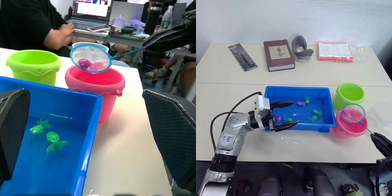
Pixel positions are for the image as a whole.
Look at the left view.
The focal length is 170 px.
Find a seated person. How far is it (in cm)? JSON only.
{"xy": [39, 23], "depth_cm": 90.7}
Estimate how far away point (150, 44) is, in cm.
27.7
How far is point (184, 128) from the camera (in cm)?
6.5
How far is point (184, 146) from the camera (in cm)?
6.5
